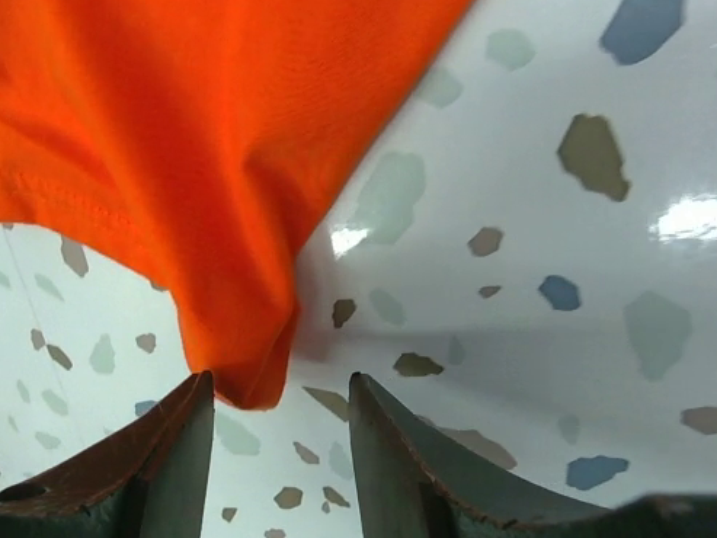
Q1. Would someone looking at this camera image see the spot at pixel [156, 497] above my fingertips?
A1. no

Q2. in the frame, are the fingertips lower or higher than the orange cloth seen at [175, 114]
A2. lower

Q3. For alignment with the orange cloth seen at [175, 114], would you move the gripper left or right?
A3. left

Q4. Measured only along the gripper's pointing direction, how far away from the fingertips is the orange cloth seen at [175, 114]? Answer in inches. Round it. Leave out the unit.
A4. 2

